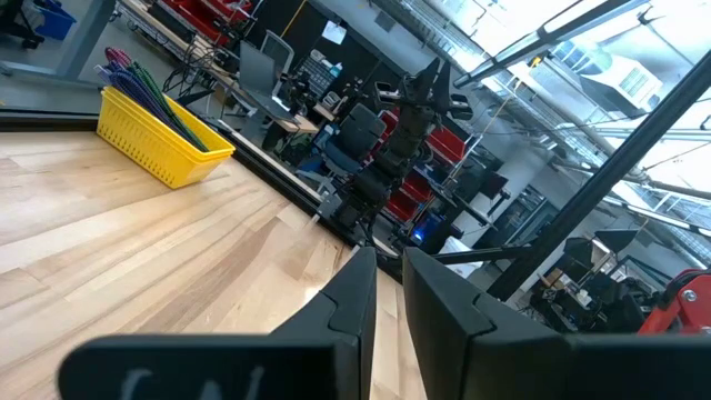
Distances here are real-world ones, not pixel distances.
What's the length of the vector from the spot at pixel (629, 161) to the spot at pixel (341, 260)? approximately 0.561 metres
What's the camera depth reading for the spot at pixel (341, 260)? approximately 0.679 metres
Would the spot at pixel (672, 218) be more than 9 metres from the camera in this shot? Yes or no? no
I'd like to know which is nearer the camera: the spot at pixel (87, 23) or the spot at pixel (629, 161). the spot at pixel (629, 161)
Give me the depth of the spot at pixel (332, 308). approximately 0.067 metres
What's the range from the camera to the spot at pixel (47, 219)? approximately 0.311 metres
